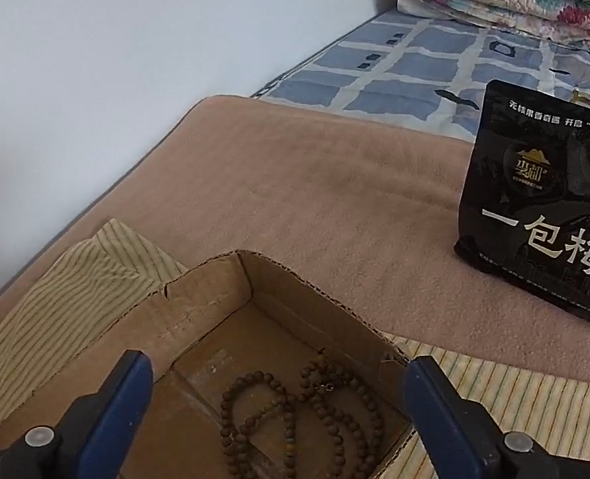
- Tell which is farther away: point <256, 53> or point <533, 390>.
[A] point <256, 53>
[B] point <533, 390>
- [A] point <256, 53>
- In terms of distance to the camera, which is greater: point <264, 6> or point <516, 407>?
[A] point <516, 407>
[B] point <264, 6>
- [B] point <264, 6>
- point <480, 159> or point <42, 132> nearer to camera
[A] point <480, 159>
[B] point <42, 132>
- [A] point <480, 159>
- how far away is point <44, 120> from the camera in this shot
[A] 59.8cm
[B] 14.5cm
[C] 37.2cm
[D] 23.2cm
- [C] 37.2cm
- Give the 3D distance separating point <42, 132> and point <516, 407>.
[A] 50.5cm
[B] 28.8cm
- [A] 50.5cm
